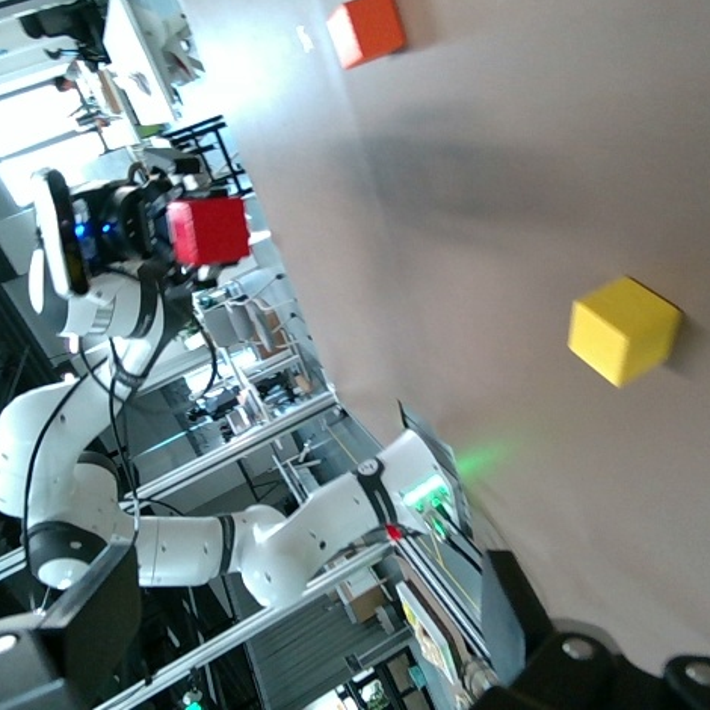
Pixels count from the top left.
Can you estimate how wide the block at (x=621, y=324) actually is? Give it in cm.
7.0 centimeters

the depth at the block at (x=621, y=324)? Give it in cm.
38.4 centimeters

